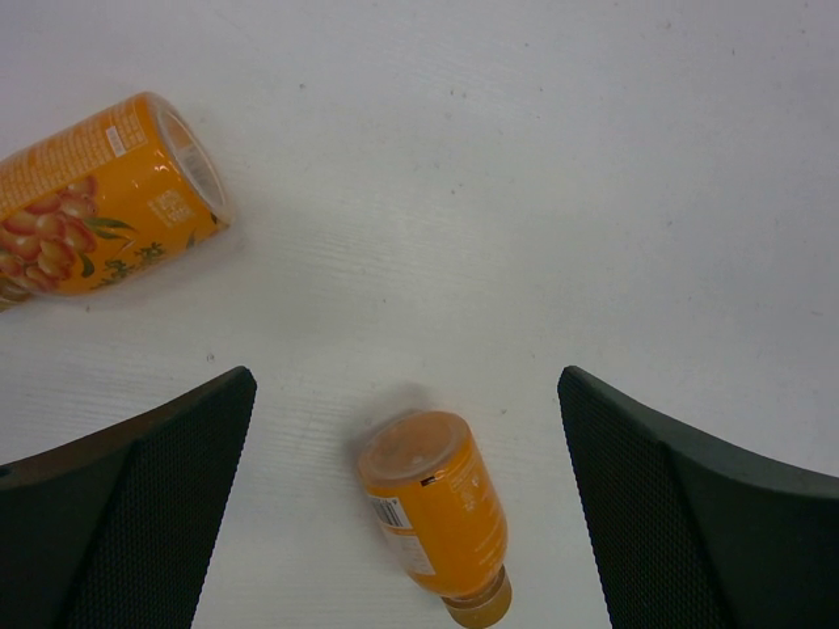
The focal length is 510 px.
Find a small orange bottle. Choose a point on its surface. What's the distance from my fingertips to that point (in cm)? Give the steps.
Where the fingertips would meet: at (399, 403), depth ≈ 14.8 cm
Small orange bottle: at (424, 475), depth ≈ 23.7 cm
Forward = object depth - fingertip depth = 23.7 - 14.8 = 8.9 cm
Right of the fingertips ≈ 0.6 cm
Down from the fingertips ≈ 4.8 cm
Distance = √(forward² + right² + down²) = √(8.9² + 0.6² + 4.8²) = 10.1 cm
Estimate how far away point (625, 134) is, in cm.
33.9
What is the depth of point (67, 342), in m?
0.24
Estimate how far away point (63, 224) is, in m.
0.19
